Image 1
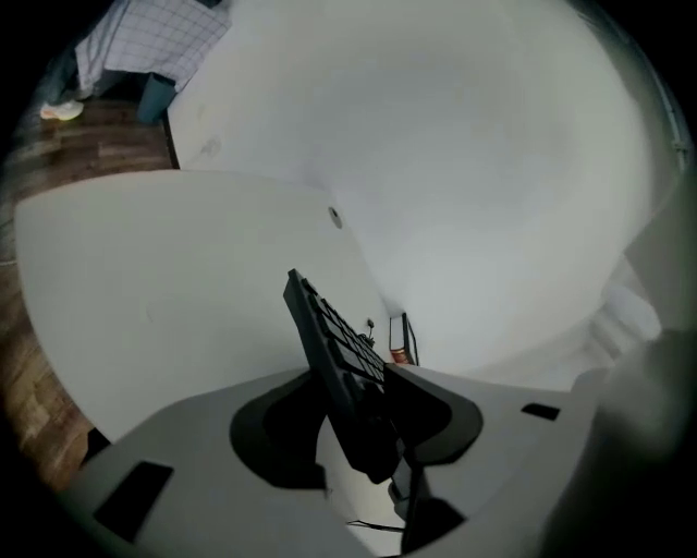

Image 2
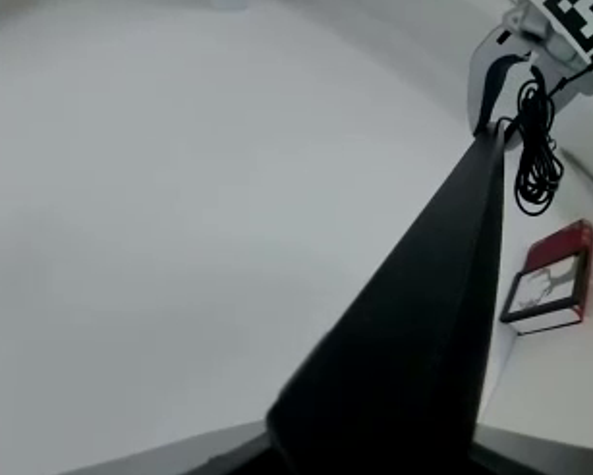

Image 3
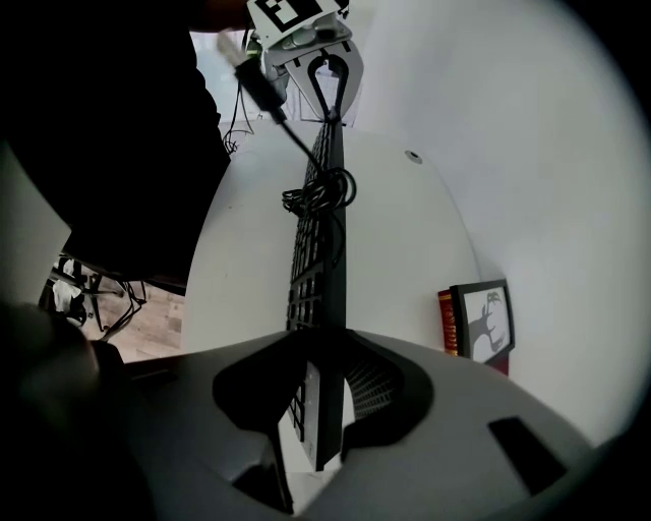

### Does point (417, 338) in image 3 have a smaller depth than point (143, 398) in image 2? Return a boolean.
True

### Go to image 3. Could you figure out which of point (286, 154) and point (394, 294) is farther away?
point (286, 154)

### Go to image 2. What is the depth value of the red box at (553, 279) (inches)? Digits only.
18.1

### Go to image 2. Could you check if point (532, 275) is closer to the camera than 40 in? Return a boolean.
True

